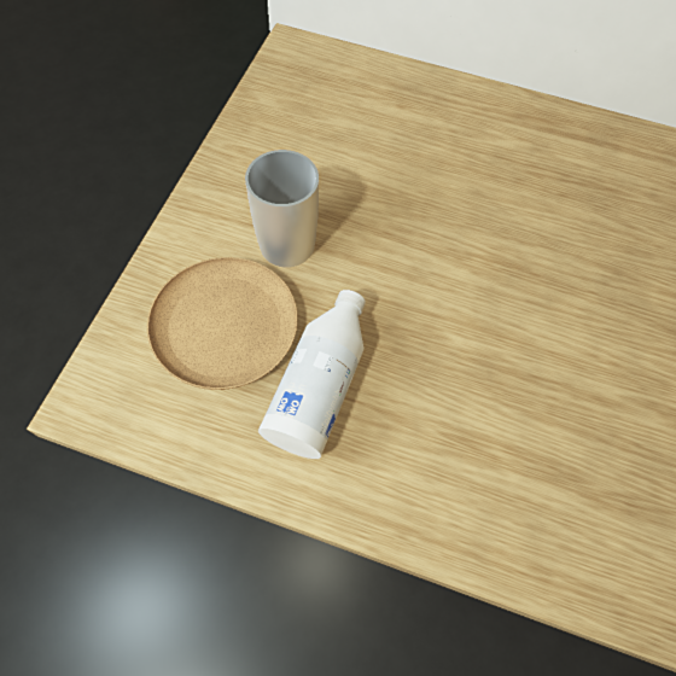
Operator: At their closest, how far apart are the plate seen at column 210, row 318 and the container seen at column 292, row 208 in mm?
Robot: Approximately 16 mm.
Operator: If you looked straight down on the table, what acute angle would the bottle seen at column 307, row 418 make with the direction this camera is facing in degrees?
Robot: Approximately 17°.
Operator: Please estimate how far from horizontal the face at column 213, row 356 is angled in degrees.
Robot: Approximately 0°.
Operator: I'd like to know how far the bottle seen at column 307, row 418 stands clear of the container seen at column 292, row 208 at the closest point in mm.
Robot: Approximately 70 mm.
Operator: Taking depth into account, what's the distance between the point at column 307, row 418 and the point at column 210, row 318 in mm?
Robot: Approximately 181 mm.
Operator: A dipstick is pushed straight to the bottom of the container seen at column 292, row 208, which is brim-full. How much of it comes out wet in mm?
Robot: Approximately 111 mm.
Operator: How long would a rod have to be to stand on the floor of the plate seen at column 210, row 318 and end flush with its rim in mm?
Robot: Approximately 15 mm.
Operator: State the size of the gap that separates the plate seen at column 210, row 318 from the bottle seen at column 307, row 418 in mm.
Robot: Approximately 11 mm.
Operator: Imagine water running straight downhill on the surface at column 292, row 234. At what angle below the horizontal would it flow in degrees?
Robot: Approximately 89°.
